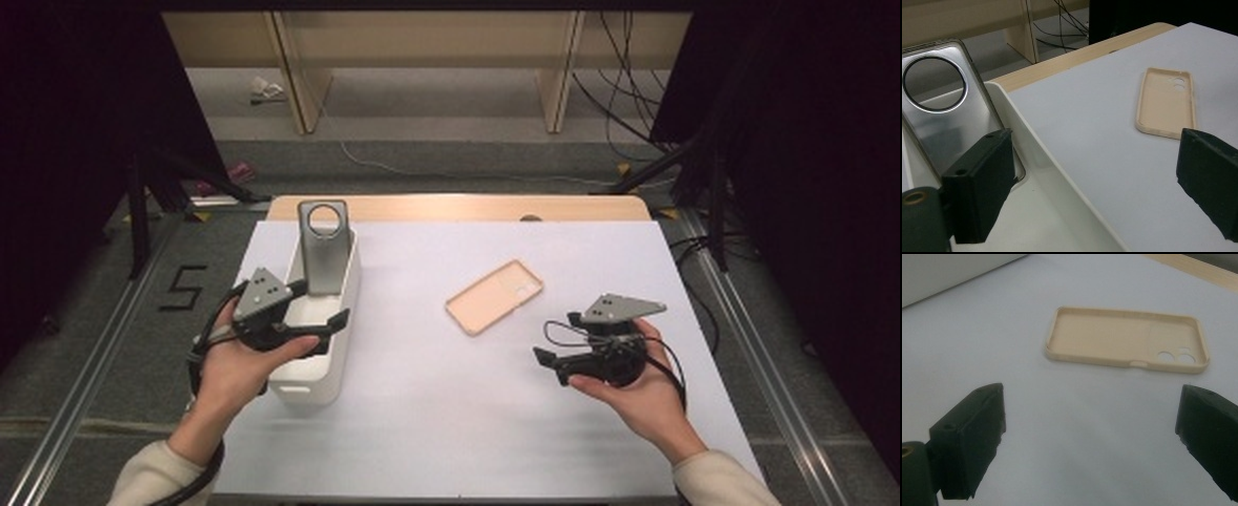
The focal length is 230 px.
Q: The spot at pixel [1087, 105] closer than the grey case at [945, 111]?
1. Yes 2. No
A: 2
Q: Is it more than 5000mm from the camera to the spot at pixel [1061, 35]?
1. No 2. Yes
A: 1
Q: What's the z-distance of the spot at pixel [1064, 208] from the camera?
1. 199mm 2. 329mm
A: 1
